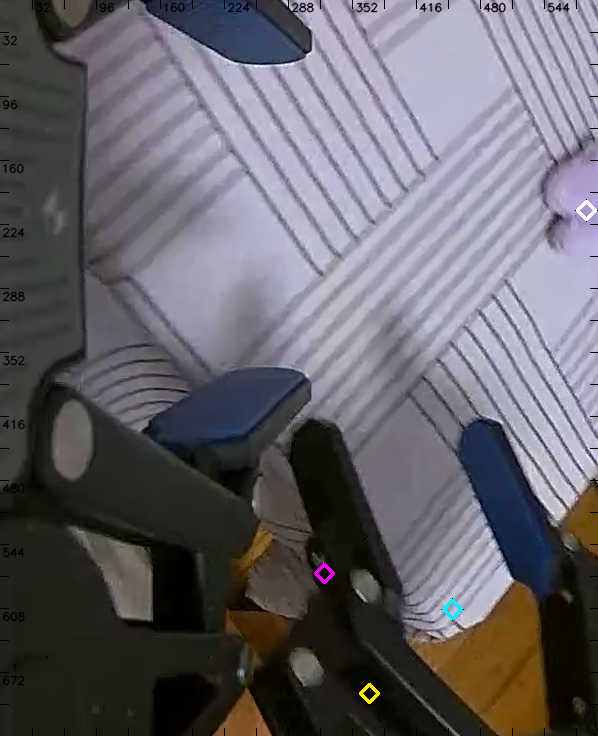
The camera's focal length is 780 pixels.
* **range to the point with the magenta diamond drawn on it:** 17.4 centimeters
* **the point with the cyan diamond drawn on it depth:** 38.6 centimeters
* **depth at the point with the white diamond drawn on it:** 34.1 centimeters
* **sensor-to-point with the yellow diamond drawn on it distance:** 15.5 centimeters
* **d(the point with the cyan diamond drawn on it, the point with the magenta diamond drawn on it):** 23.7 centimeters
